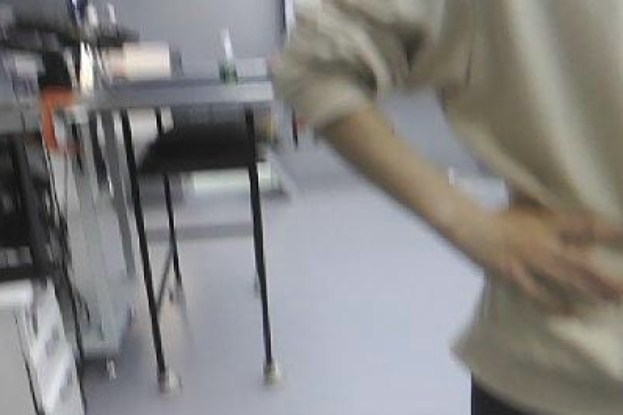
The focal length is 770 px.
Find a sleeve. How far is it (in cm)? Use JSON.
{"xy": [378, 33], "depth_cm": 86.4}
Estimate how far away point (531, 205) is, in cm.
84.2
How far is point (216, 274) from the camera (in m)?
3.929
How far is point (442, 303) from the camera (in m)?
3.437
